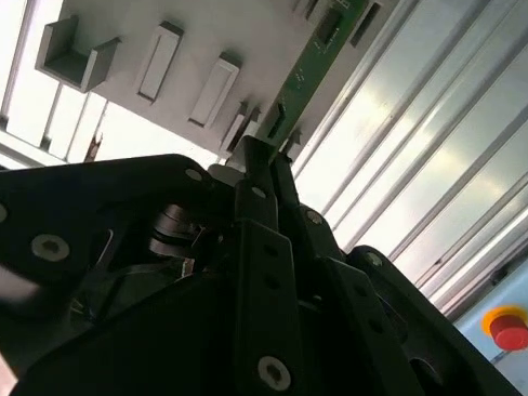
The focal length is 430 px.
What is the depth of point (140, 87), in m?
0.317
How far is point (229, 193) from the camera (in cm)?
12.7
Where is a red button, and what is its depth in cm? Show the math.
Position in the image: (512, 335)
Edges: (498, 345), (522, 321)
Size in the image = √((522 - 498)² + (345 - 321)²) = 34 px
True size ≈ 2.8 cm
Depth = focal length · true size / size in the image = 430 · 2.8 / 34 = 35.4 cm
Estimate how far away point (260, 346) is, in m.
0.069
